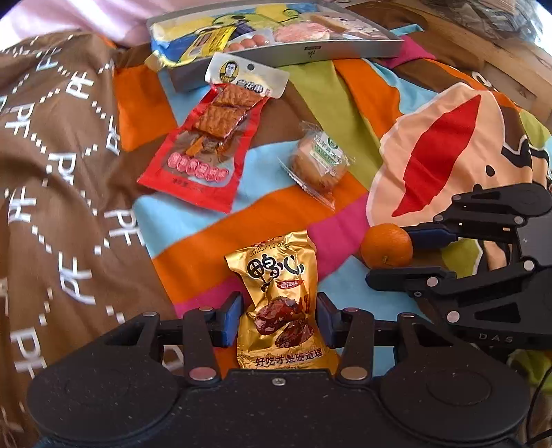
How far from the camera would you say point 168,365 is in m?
0.119

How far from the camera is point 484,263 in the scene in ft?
0.588

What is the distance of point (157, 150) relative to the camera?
21.0 centimetres

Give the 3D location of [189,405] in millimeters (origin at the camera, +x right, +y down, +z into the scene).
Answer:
(-20, 38, 47)

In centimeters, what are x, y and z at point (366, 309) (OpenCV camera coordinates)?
(5.9, 4.8, 16.1)

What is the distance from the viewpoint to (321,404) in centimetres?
5.0

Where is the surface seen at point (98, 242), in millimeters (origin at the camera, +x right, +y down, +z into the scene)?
(-118, 3, 139)

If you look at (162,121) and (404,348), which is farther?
(162,121)

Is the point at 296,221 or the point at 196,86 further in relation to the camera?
the point at 196,86

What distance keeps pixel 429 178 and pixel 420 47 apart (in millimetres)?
280

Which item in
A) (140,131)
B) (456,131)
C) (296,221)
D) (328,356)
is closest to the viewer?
(328,356)

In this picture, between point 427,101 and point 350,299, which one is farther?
point 427,101

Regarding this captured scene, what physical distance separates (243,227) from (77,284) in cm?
12.4

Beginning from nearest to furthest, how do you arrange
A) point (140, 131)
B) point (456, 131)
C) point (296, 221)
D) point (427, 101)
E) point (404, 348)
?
1. point (404, 348)
2. point (296, 221)
3. point (140, 131)
4. point (456, 131)
5. point (427, 101)

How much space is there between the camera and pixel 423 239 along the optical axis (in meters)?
0.165

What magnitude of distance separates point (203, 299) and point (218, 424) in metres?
0.122

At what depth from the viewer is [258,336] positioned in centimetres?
13.6

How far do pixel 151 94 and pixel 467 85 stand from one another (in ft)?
1.412

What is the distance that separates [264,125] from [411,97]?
231 millimetres

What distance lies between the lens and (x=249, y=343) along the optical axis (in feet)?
0.441

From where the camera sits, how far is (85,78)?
0.157 meters

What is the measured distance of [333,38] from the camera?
245mm

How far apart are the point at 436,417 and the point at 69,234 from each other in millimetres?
200
